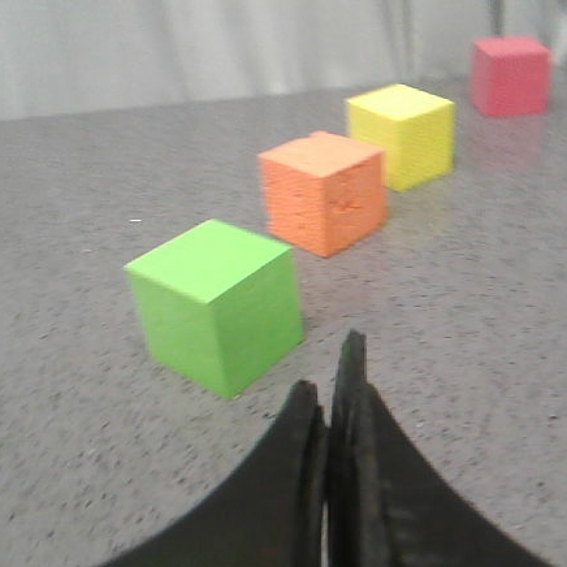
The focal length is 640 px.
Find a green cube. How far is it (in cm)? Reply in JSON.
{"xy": [216, 295], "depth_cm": 29.3}
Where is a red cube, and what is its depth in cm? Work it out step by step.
Pixel: (511, 65)
Edges: (510, 37), (510, 115)
Size in pixels = 115 − 37 = 78 px
True size ≈ 7.9 cm
Distance from the camera = focal length × true size / size in pixels = 640 × 7.9 / 78 = 64.8 cm
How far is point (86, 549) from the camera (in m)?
0.257
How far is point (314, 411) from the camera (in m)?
0.111
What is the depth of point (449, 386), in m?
0.324
